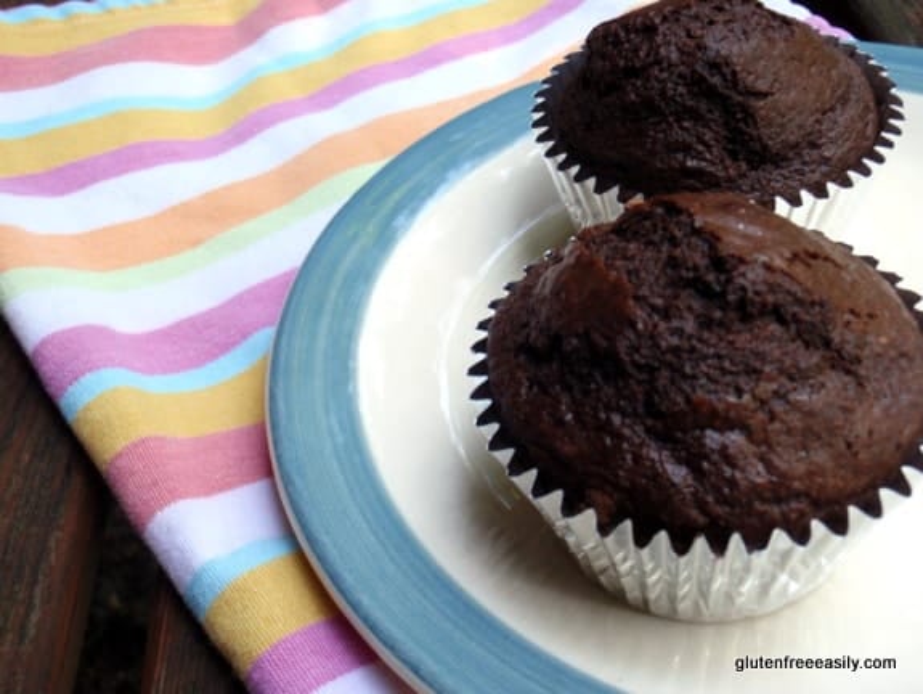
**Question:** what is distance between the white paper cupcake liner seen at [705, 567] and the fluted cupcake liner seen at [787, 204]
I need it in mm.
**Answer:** 87 mm

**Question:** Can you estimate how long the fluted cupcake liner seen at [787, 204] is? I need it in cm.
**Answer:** 6.8 cm

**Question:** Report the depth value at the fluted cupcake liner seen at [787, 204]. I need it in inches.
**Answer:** 12.5 in

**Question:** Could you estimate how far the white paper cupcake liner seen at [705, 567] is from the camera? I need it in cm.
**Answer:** 25.9 cm

